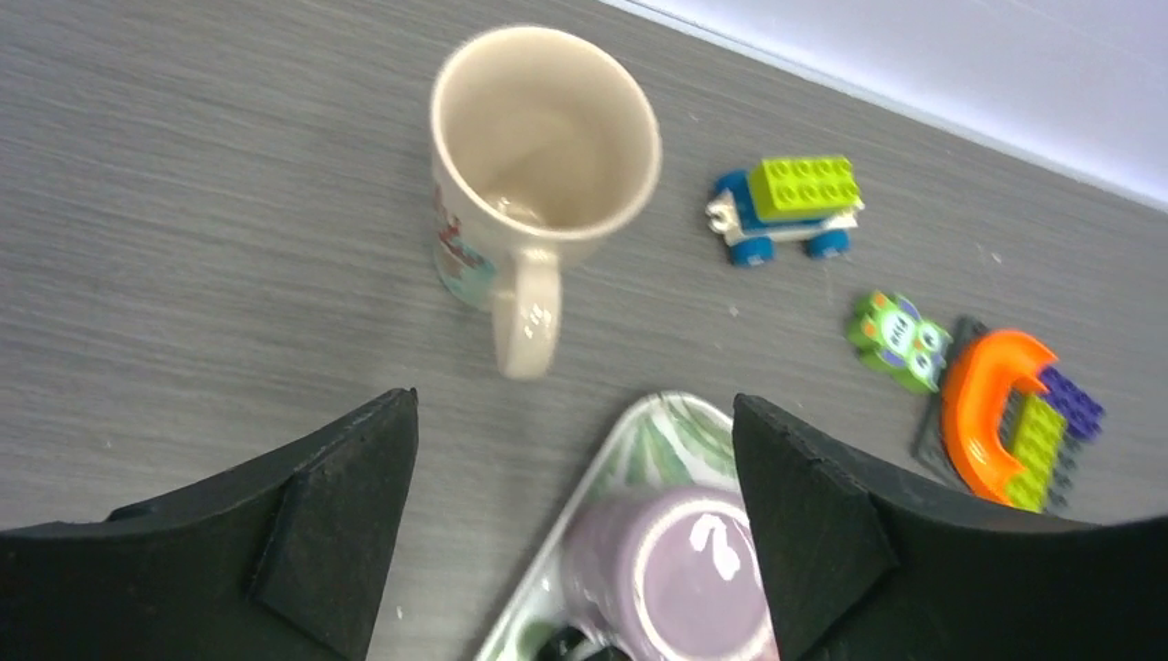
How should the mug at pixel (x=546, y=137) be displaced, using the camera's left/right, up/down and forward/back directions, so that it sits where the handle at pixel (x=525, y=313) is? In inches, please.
Left 0.2in, down 3.4in, back 2.4in.

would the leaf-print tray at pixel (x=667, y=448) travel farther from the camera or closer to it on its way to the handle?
Closer.

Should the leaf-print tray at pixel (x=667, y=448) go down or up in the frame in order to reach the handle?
Up.

